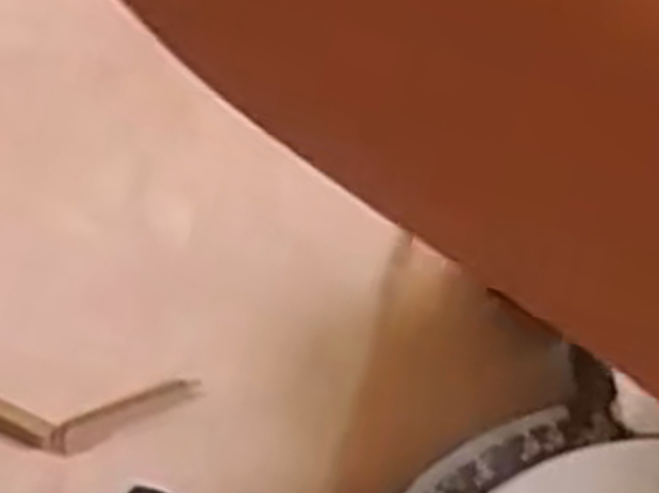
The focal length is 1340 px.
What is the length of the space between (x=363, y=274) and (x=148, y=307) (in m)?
0.11

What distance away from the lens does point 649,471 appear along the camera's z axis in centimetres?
57.6

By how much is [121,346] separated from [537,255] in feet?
1.61

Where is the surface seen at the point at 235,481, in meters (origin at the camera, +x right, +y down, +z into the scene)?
(-0.046, 0.115, 0.656)

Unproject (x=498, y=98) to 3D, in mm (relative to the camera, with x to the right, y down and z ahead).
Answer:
(24, -21, 187)

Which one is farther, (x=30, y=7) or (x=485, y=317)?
(x=30, y=7)

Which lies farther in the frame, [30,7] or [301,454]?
[30,7]

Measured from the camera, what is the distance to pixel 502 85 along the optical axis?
0.18 m

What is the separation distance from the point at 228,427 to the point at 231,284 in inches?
2.84

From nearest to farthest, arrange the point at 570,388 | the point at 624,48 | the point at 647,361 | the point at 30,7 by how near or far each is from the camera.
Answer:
1. the point at 624,48
2. the point at 647,361
3. the point at 570,388
4. the point at 30,7

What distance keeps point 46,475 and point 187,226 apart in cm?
14.3

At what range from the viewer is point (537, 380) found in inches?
25.64

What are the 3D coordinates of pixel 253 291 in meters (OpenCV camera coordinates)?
(-0.038, 0.023, 0.677)

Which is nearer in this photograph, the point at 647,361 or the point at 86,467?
the point at 647,361

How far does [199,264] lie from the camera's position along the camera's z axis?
0.68m

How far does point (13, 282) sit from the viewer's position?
26.97 inches

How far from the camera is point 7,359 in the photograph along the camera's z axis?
0.67 metres

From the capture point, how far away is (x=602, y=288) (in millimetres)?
201

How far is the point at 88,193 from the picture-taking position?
70.2cm

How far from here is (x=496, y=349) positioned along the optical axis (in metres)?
0.66

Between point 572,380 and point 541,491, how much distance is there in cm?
8.0

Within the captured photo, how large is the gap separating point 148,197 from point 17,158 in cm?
8.1

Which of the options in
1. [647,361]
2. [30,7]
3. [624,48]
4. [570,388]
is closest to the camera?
[624,48]
